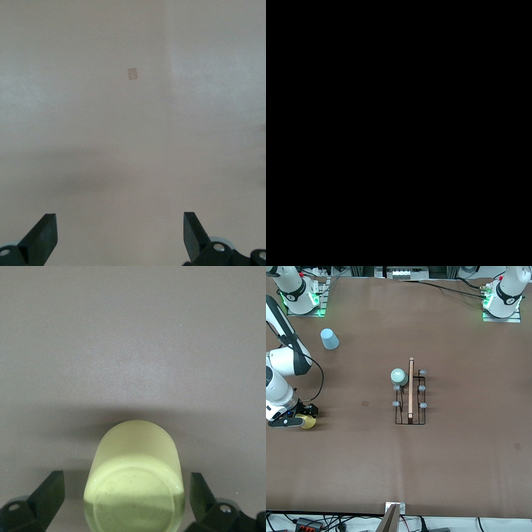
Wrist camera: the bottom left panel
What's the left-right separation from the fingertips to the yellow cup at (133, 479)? 0.5 cm to the right
